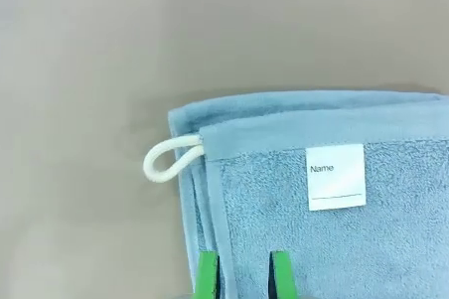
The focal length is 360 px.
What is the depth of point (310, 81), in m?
0.191
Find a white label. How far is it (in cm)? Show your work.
Location: (335, 176)
Opposite edges: (334, 145), (338, 208)
Span in pixels = sqrt((338 - 334)^2 + (208 - 145)^2) = 63 px
Physical span ≈ 3.3 cm
Depth = focal length * physical span / span in pixels = 360 * 3.3 / 63 = 18.9 cm
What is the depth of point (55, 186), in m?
0.211
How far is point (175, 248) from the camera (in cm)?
21.6
